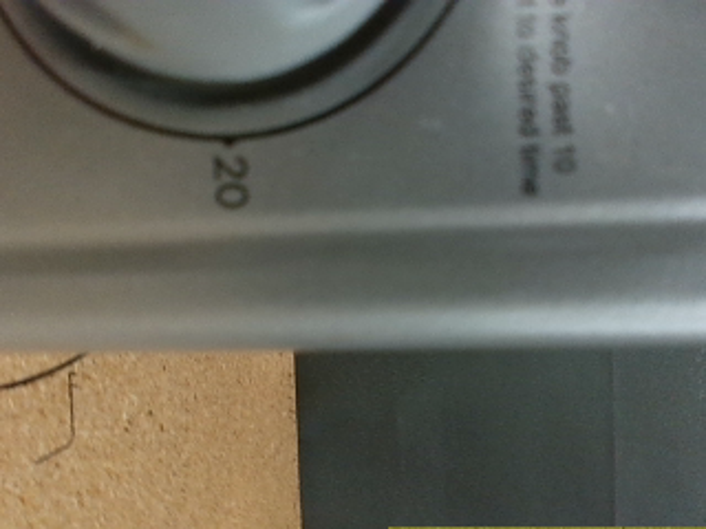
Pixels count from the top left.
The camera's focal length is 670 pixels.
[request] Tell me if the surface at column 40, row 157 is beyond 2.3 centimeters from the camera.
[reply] Yes
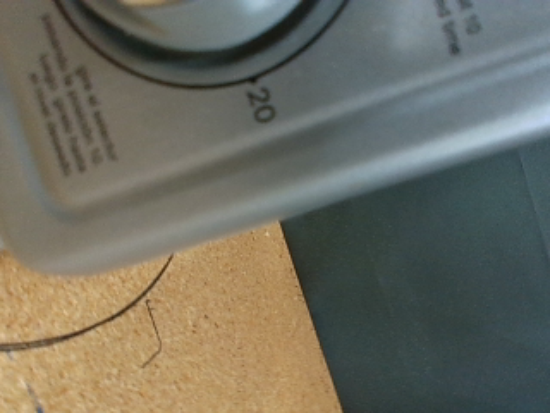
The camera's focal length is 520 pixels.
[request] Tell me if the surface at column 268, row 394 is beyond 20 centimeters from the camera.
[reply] Yes
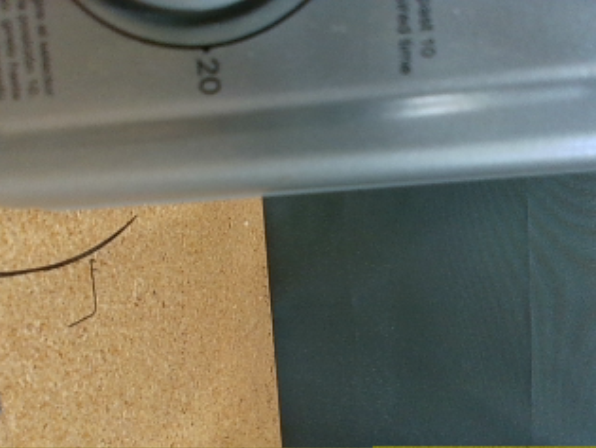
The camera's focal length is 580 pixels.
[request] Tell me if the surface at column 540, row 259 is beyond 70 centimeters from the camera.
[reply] No
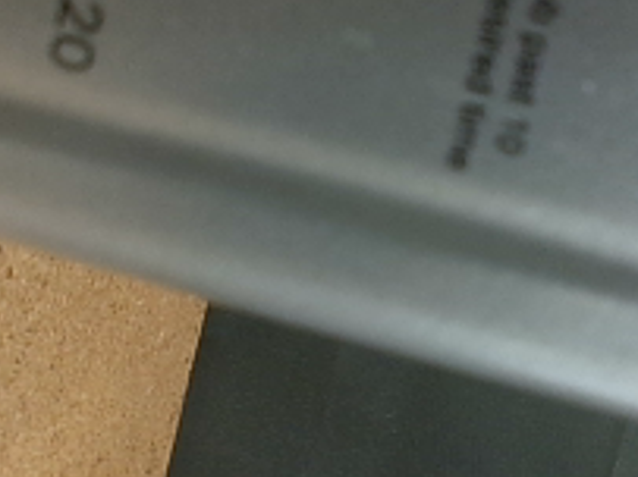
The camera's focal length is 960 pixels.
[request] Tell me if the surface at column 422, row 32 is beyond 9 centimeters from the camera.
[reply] No
